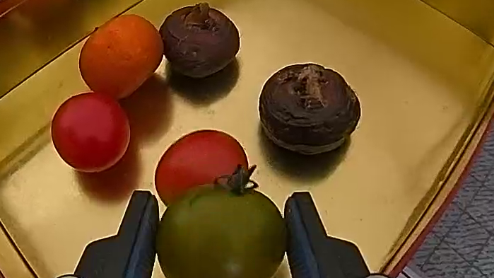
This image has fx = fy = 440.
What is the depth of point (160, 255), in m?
0.106
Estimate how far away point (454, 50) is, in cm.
20.2
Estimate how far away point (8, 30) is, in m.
0.177
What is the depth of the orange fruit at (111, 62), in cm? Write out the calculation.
True size ≈ 3.6 cm
Endpoints: (88, 86), (151, 23)
Size in the image = √((151 − 88)² + (86 − 23)²) = 89 px
Distance from the camera = focal length × true size ÷ size in the image = 440 × 3.6 ÷ 89 = 17.8 cm
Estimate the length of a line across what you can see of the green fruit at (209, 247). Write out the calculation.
True size ≈ 3.4 cm
Endpoints: (161, 268), (282, 217)
Size in the image = √((282 − 161)² + (268 − 217)²) = 131 px
